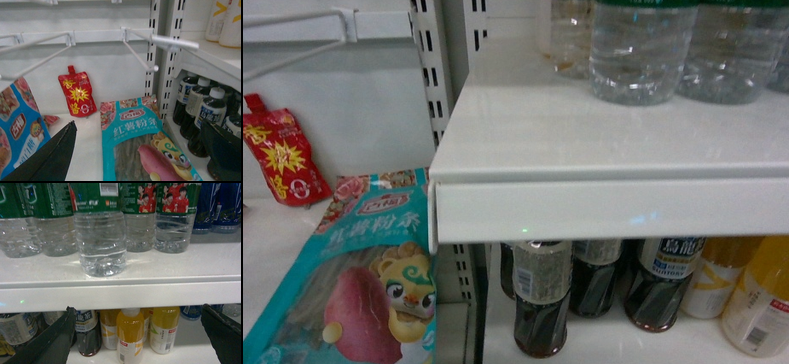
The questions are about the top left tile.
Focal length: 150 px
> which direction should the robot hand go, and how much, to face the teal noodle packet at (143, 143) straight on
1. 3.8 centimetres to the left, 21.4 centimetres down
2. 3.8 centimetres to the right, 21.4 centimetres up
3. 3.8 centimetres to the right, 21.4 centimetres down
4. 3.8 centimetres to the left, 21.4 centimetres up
3.
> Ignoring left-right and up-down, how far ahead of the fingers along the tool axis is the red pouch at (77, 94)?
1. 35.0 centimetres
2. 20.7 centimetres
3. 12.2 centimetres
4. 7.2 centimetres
1.
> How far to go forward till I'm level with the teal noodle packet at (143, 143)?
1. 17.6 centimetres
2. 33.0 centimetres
1.
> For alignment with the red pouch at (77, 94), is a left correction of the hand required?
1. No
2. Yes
2.
